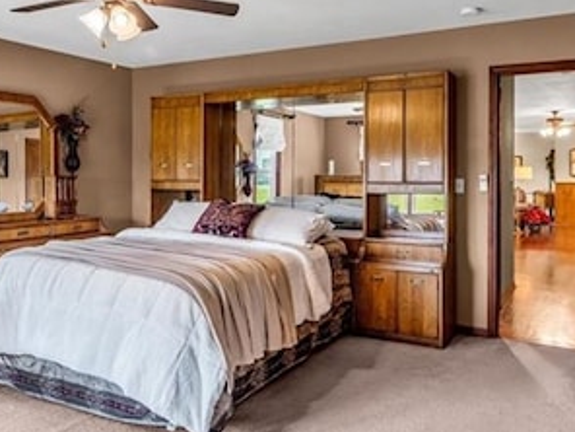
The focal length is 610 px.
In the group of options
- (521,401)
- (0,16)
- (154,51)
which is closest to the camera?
(521,401)

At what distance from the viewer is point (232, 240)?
4.54m

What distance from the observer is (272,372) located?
3801 millimetres

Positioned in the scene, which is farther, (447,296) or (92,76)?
(92,76)

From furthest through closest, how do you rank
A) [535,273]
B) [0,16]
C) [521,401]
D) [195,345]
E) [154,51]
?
[535,273] → [154,51] → [0,16] → [521,401] → [195,345]

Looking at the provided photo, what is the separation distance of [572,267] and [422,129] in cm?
437

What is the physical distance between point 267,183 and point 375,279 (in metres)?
1.55

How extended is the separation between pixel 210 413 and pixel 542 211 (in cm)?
998

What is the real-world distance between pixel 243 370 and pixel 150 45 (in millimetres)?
3299

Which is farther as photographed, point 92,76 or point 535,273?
point 535,273

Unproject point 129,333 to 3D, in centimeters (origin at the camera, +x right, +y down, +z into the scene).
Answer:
(-81, 59, 312)

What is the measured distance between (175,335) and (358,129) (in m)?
2.96

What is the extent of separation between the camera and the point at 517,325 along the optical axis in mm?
5178

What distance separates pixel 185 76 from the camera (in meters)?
6.22

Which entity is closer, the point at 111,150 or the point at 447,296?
the point at 447,296

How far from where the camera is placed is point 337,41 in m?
5.32

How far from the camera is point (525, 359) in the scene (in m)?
4.32

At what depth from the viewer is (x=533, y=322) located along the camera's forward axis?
5.29 meters

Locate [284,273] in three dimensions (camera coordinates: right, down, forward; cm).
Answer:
(-2, 36, 391)

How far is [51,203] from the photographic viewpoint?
18.5ft

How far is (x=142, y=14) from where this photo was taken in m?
3.22

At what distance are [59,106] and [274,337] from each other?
3475 mm

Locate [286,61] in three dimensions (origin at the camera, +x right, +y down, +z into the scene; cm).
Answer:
(-1, -147, 563)
